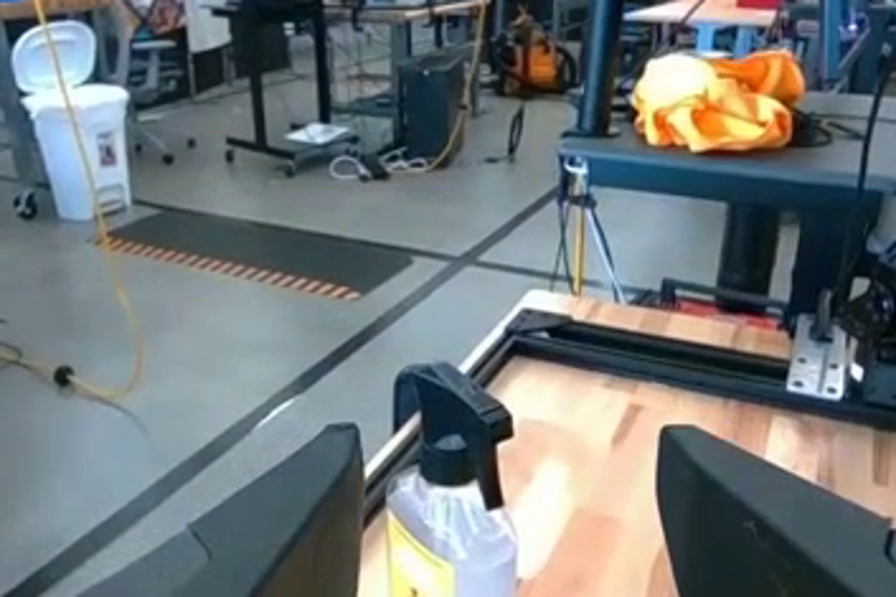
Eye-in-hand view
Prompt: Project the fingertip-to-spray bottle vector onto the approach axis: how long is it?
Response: ~26.7 cm

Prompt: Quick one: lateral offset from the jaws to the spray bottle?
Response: Left: 0.5 cm

